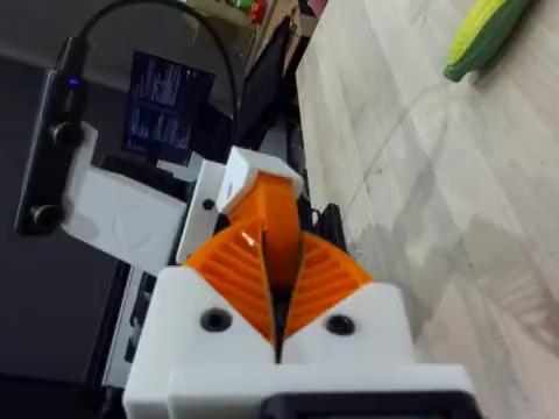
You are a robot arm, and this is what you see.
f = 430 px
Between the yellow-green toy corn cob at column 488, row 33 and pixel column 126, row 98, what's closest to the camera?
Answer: The yellow-green toy corn cob at column 488, row 33
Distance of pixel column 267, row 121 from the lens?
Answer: Around 1.07 m
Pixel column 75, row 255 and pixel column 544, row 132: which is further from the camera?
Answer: Pixel column 75, row 255
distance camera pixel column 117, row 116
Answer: Around 3.03 m
